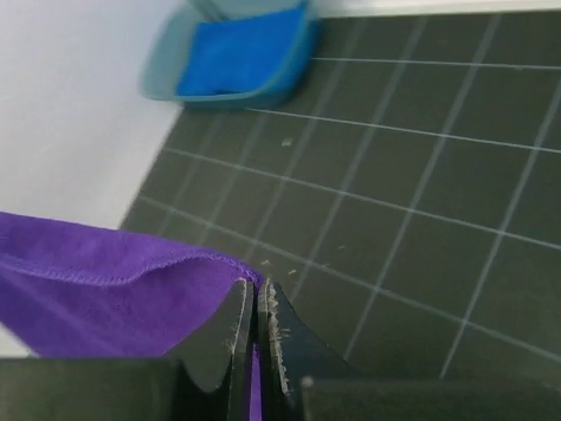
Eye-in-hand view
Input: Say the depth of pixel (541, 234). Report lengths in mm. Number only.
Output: 498
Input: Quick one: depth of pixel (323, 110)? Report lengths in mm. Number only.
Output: 731
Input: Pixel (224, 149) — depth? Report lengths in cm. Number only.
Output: 81.8
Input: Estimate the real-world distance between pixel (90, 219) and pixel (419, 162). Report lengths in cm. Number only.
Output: 63.1
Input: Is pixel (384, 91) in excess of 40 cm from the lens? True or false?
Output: true
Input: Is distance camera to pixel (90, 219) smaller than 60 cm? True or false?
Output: false
